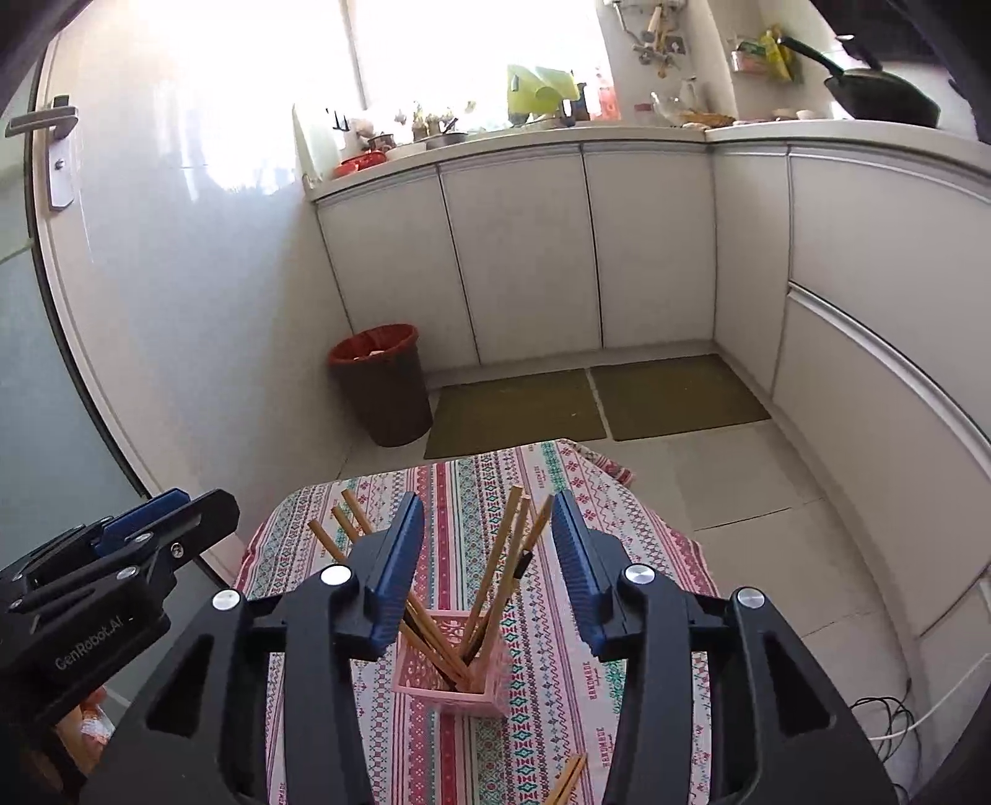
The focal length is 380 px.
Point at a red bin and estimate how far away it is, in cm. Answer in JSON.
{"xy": [376, 370], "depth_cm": 94.9}
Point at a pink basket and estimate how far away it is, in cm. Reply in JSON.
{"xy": [414, 677], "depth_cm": 24.3}
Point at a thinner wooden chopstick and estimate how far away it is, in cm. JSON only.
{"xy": [345, 524], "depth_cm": 27.0}
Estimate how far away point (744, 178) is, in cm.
67.0
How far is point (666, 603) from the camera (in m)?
0.07
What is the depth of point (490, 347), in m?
1.21
